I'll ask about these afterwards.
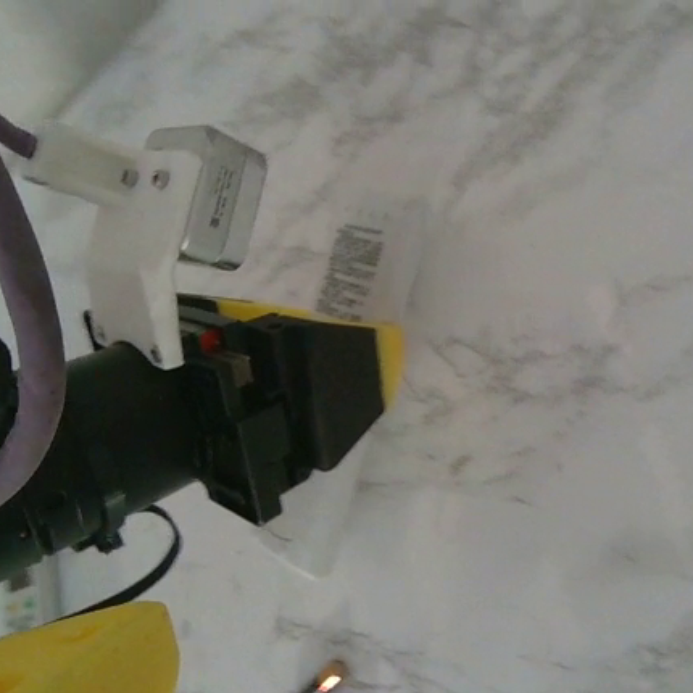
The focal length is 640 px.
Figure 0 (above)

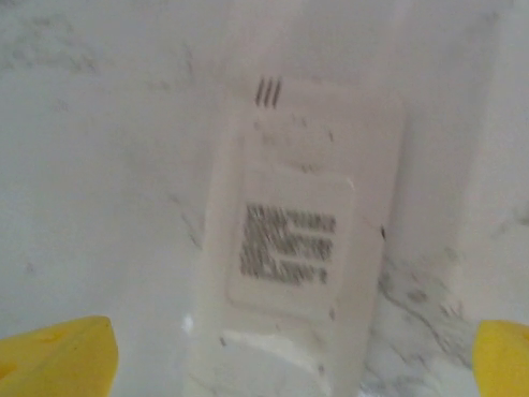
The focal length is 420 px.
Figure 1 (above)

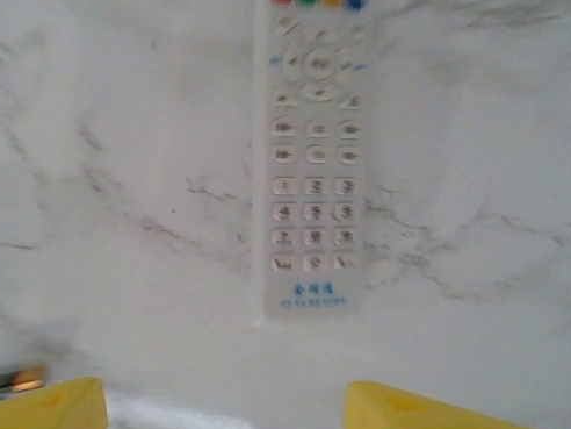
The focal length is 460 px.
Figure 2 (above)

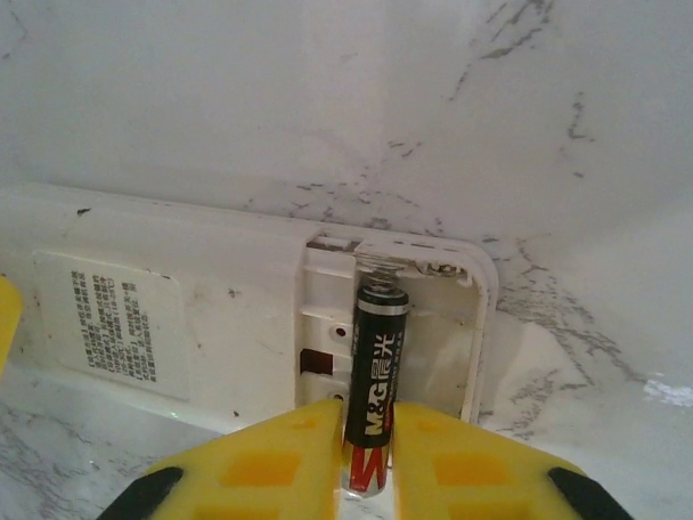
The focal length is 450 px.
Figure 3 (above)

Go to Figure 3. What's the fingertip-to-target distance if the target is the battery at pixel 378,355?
1.8 cm
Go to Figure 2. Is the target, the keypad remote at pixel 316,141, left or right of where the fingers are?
Right
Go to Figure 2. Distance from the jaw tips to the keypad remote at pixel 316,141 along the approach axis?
11.7 cm
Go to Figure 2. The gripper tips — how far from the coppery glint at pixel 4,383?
16.8 cm
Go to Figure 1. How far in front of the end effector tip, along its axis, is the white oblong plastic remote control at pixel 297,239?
3.1 cm
